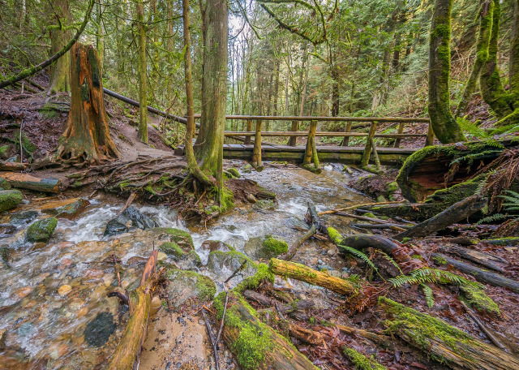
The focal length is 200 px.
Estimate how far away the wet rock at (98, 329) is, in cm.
182.5
